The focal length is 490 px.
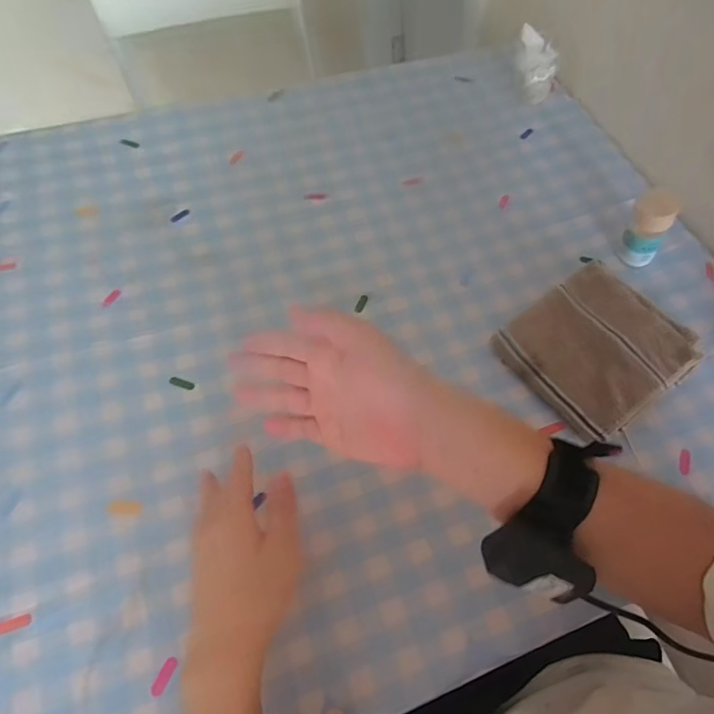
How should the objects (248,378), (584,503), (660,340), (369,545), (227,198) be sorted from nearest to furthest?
(584,503) < (248,378) < (369,545) < (660,340) < (227,198)

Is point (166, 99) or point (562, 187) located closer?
point (562, 187)

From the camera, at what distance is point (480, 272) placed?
61.8 cm

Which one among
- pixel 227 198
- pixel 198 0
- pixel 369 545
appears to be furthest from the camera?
pixel 198 0

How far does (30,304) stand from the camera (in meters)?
0.628

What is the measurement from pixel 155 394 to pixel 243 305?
14.0 cm

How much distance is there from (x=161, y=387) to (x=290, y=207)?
11.66 inches

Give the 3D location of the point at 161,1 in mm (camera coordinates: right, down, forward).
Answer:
(-366, -688, 1144)

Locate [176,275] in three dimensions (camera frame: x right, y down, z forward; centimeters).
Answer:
(-20.6, -9.0, 64.4)

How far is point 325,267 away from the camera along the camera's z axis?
641 mm

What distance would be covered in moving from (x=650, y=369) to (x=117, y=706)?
56.3 cm

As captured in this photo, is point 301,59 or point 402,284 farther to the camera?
point 301,59

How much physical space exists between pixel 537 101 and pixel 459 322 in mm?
418

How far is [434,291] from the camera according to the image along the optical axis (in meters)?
0.612

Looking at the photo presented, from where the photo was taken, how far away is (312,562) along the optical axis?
431 millimetres

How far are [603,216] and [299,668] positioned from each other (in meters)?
0.640

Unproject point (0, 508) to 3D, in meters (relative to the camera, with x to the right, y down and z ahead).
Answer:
(-0.313, 0.141, 0.484)

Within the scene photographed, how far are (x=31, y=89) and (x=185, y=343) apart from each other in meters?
1.658

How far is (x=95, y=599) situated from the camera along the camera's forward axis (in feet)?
1.425

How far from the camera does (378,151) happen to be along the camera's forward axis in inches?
30.03

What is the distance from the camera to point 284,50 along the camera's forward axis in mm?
1249

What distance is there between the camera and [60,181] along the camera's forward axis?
2.441 ft
